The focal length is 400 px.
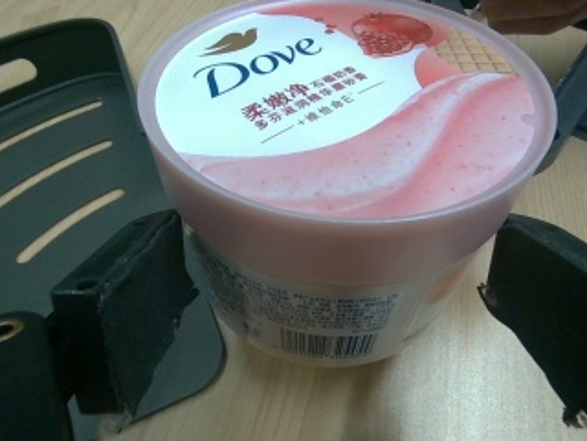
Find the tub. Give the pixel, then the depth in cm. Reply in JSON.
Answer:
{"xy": [343, 173], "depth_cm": 6.7}

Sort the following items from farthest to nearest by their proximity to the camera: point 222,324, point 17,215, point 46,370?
point 17,215 → point 222,324 → point 46,370

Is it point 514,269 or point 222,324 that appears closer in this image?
point 514,269

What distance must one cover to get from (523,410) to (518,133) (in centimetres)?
11.2

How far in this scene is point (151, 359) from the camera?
0.078m

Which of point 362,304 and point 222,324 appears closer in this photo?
point 362,304

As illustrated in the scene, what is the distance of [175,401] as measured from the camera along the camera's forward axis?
0.143 meters

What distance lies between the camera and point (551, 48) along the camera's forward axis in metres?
0.271

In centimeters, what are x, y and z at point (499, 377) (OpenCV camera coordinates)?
(7.6, 5.8, 14.4)

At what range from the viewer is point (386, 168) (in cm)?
6.8

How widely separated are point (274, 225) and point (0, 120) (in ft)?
0.836

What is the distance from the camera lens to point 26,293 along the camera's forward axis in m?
0.173

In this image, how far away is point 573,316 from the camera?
67mm

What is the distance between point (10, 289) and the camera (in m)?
0.175

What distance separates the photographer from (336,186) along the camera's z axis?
0.066m

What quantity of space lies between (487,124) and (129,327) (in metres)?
0.076

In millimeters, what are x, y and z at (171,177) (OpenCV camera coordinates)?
(-22, -8, 73)
